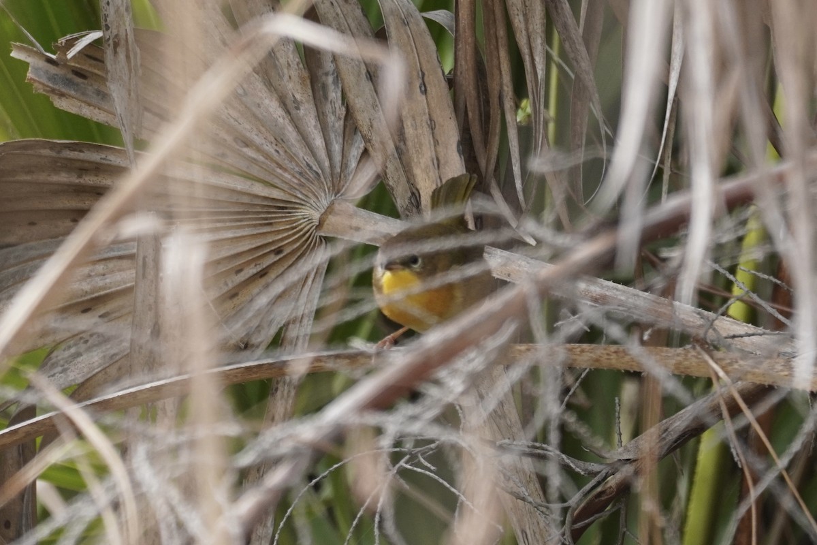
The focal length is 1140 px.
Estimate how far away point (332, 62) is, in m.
0.487
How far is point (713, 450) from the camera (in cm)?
45.9
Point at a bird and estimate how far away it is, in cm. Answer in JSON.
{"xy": [432, 267], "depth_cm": 55.3}
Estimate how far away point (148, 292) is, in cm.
38.2
